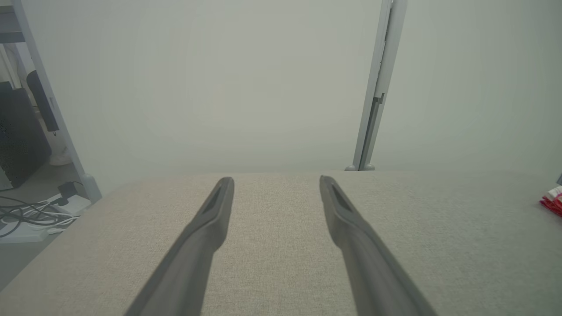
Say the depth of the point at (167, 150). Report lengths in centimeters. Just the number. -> 72.6
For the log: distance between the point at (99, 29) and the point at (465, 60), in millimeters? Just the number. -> 1104
